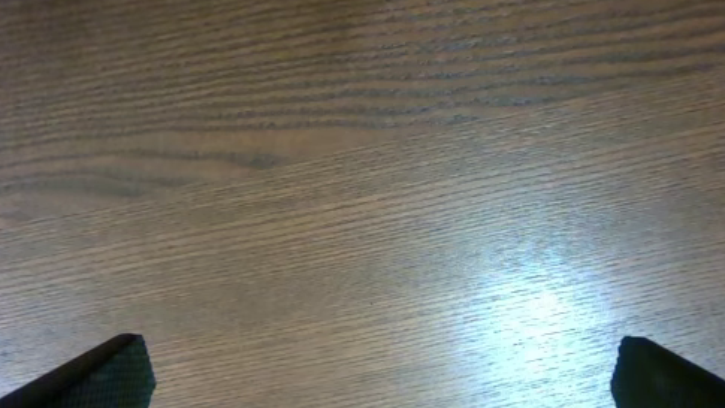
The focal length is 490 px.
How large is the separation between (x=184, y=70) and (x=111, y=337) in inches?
4.52

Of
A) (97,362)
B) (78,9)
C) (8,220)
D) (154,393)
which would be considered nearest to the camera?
(97,362)

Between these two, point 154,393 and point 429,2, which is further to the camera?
point 154,393

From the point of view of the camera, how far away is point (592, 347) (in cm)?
21.3

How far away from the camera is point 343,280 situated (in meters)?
0.200

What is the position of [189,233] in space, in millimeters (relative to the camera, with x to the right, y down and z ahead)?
(-67, 11, 191)

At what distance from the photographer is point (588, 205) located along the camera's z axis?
0.192 metres

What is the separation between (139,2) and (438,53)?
105mm

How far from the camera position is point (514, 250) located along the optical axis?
0.648ft

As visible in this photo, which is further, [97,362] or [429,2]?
[429,2]

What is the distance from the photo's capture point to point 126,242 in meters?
0.192

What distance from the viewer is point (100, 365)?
82mm

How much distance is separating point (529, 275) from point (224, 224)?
125 mm

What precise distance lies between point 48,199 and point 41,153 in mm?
18

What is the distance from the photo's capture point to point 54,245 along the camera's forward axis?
0.628ft

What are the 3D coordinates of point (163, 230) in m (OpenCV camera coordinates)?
(-0.077, 0.010, 0.191)

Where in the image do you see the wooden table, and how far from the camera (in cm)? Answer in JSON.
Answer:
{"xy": [350, 139], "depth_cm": 18.1}

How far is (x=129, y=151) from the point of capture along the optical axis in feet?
0.592
